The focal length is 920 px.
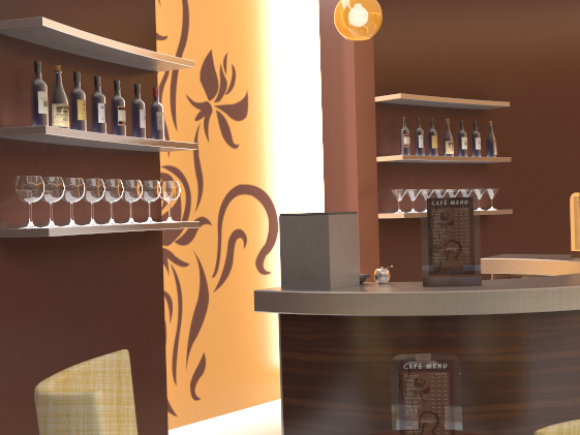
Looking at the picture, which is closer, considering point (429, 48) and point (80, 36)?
point (80, 36)

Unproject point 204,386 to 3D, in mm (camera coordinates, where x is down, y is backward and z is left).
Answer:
(1189, -6433, 602)

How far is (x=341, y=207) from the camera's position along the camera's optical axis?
26.1ft

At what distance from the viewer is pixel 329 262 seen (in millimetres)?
4034

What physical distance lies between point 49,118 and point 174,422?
107 inches

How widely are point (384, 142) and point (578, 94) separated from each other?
2.29 metres

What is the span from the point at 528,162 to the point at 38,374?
503 cm

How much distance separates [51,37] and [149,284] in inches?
59.9

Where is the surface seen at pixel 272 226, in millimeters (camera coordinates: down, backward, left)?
(71, -7037, 135)

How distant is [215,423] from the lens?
20.8ft

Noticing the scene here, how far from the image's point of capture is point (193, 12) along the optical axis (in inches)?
253

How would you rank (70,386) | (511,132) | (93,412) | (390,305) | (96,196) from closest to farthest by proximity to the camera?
(93,412)
(70,386)
(390,305)
(96,196)
(511,132)

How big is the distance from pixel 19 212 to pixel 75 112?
21.6 inches

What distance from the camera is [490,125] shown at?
24.4 feet

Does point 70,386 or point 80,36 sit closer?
point 70,386

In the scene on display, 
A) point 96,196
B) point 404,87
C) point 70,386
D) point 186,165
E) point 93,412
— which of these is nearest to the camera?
point 93,412

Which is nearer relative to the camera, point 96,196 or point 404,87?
point 96,196

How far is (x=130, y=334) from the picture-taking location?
4831 mm

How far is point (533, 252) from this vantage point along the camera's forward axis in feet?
25.8

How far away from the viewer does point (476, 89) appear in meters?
7.53

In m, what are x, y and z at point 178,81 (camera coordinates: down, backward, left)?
(-0.93, -6.29, 0.76)

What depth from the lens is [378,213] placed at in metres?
6.81

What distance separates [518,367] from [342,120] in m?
4.37
